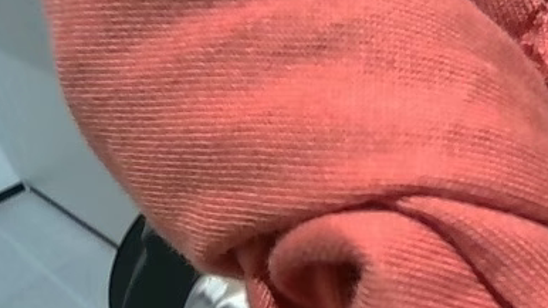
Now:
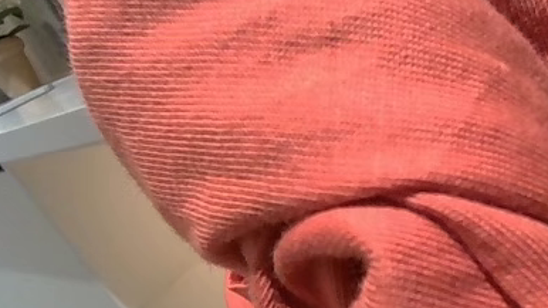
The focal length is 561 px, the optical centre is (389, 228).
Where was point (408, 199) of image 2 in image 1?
moved
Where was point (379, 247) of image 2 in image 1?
moved
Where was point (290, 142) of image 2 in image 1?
moved
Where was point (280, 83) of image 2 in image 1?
moved
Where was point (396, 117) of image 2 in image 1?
moved
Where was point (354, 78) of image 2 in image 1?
moved
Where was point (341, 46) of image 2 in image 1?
moved
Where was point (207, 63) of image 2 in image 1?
moved
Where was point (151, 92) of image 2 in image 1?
moved
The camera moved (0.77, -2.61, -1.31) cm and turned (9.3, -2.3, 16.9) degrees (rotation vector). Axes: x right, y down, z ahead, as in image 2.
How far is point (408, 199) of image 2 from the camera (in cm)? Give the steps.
In image 1: it moved, so can't triangulate
Depth by eye ≈ 6.2 cm
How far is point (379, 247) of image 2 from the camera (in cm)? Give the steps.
In image 1: it moved, so can't triangulate
Depth by eye ≈ 6.0 cm
